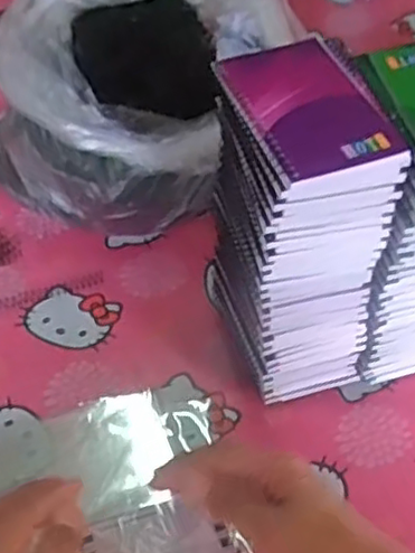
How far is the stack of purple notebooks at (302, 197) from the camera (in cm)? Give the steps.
Edges: (311, 34), (311, 394)
Physical span ≈ 28.5 cm
Apparent span = 394 - 34 = 360 px
Focal length ≈ 730 px
Distance from the camera = focal length * physical span / apparent span = 730 * 28.5 / 360 = 57.8 cm
